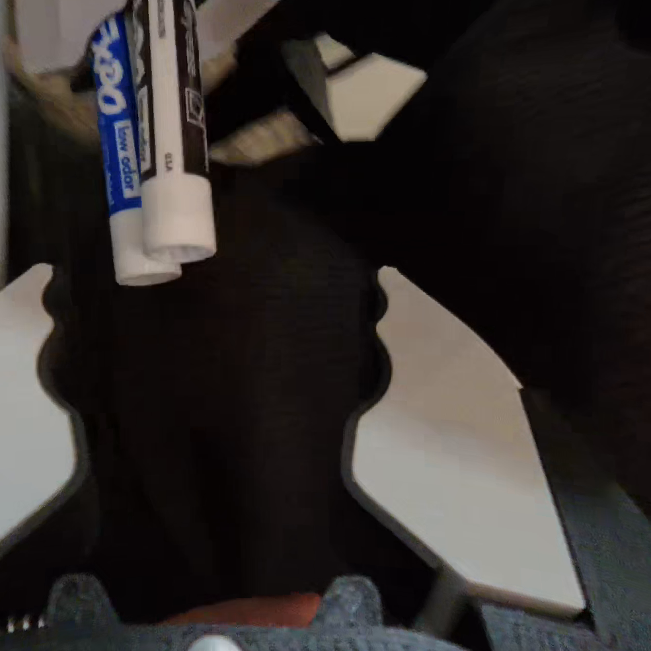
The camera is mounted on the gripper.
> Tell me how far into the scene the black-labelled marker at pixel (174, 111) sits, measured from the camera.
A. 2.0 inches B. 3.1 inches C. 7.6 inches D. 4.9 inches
D
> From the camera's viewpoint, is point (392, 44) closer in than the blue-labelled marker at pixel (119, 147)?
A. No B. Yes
A
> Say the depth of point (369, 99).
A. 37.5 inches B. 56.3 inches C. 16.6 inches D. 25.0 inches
A
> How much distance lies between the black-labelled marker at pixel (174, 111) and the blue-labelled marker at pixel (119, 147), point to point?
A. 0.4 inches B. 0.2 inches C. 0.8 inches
C
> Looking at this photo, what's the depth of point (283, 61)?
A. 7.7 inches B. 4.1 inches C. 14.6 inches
C
